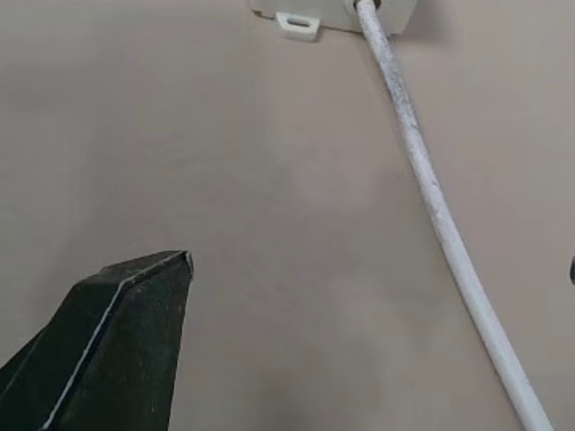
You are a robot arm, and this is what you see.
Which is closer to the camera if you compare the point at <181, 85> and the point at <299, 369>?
The point at <299, 369> is nearer the lens.
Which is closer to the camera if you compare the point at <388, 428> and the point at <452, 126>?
The point at <388, 428> is nearer the lens.
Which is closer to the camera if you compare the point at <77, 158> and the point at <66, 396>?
The point at <66, 396> is nearer the lens.
